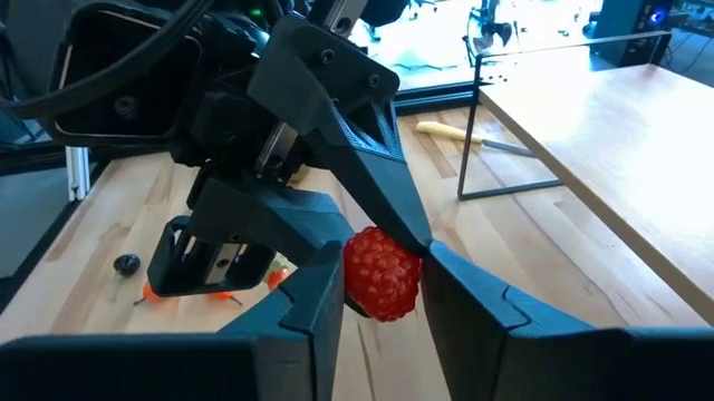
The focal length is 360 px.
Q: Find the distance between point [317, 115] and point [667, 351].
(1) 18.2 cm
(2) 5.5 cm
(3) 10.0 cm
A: 3
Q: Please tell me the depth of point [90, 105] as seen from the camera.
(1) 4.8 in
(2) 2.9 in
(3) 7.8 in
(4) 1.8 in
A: 1
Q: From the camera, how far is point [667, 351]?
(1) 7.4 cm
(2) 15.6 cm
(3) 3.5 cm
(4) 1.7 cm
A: 3
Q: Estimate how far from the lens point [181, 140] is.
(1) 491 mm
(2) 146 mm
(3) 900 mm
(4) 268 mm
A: 2
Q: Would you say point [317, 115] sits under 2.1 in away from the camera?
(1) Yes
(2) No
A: 2
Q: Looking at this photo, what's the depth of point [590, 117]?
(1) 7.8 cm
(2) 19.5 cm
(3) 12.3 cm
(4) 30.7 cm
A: 4
